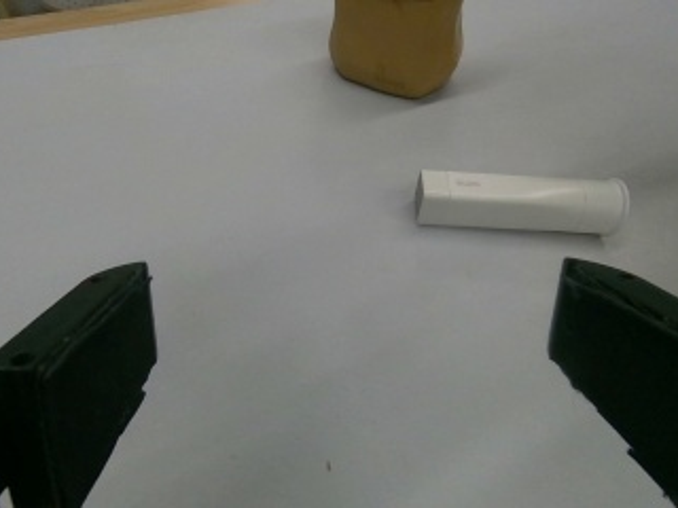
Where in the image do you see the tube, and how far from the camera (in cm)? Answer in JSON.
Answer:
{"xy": [520, 200], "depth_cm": 20.9}

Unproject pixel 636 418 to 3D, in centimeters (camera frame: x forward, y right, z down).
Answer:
(7.0, 4.3, 2.4)

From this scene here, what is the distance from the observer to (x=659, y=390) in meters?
0.07

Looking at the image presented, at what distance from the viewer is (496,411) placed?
16.3cm

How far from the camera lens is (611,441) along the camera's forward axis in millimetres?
160

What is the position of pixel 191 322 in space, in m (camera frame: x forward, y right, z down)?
(0.174, -0.057, 0.027)

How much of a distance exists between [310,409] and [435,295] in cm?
7.2

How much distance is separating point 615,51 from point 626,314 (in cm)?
37.9

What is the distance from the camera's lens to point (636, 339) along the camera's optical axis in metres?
0.07

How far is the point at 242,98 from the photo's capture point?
0.927ft

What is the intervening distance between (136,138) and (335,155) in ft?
0.36

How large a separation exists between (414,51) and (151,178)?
0.17 m

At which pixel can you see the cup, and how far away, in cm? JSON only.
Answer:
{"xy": [395, 41], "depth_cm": 26.8}

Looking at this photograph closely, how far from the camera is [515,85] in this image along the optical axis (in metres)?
0.32

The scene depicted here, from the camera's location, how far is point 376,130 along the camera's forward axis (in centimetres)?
27.0

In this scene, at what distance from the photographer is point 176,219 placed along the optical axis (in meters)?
0.21

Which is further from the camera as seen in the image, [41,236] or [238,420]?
[41,236]

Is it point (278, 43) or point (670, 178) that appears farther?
point (278, 43)
